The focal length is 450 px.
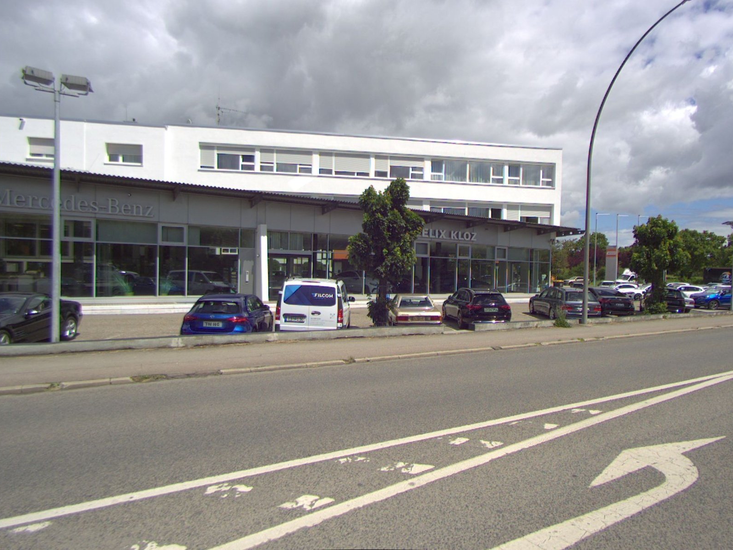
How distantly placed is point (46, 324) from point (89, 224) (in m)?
12.3

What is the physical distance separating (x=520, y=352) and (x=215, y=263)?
108ft

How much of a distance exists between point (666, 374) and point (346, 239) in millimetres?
8896

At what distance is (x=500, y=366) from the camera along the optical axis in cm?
785

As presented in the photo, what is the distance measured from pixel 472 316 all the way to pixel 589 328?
3.91 m

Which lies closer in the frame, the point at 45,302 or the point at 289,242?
the point at 45,302

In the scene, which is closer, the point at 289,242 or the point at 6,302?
the point at 6,302

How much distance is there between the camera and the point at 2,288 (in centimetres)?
2115

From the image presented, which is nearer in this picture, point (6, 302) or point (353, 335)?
point (353, 335)

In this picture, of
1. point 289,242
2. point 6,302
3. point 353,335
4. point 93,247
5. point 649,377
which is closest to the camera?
point 649,377

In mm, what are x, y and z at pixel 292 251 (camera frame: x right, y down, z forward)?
(-3834, -1178, 23480)

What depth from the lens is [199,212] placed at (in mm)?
20903

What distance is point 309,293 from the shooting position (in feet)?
38.8

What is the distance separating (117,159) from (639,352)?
31208 mm

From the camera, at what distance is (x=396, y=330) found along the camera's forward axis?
11.9 m

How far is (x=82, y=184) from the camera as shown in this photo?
729 inches

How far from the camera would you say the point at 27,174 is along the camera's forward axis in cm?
1760

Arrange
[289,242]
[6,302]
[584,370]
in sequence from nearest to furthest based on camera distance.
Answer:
[584,370], [6,302], [289,242]

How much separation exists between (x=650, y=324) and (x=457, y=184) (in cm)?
1909

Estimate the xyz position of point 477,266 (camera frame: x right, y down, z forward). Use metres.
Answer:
(11.03, -0.85, 44.77)

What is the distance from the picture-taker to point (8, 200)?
17.3 metres

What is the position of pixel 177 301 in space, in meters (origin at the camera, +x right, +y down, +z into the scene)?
(-8.21, 1.13, 19.68)

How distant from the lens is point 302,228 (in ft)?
77.8
